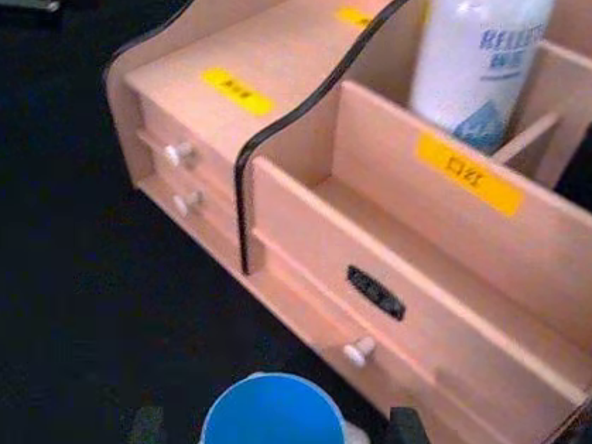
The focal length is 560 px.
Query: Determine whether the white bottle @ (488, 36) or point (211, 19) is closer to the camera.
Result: The white bottle @ (488, 36) sits closer.
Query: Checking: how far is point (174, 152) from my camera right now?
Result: That's 29.5cm.
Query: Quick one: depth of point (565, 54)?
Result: I'd estimate 24.9cm.
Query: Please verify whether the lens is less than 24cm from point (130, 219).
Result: nope
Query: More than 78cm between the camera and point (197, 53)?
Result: nope
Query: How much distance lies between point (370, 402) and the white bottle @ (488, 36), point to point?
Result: About 16.8cm apart.
